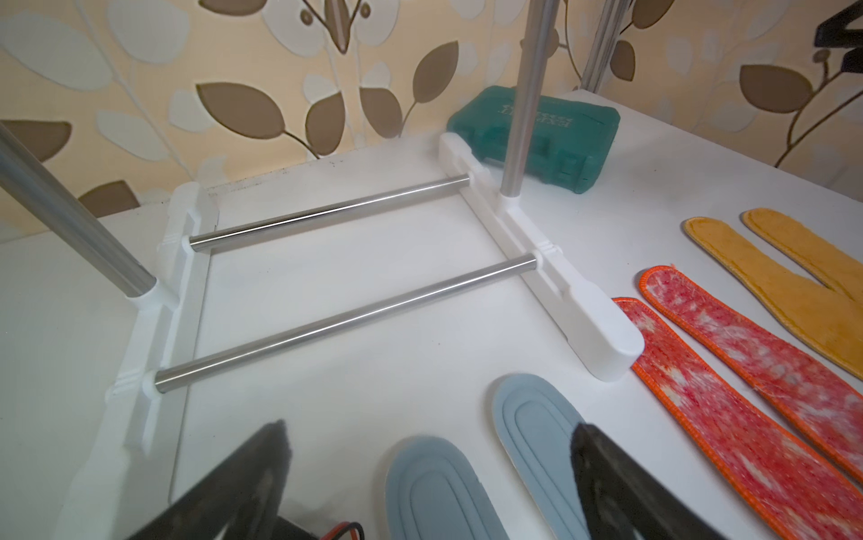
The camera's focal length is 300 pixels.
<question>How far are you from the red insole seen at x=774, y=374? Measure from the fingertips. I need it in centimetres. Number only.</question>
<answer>33.9</answer>
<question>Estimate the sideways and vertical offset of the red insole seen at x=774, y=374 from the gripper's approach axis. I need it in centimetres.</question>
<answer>right: 29.6 / down: 10.4</answer>
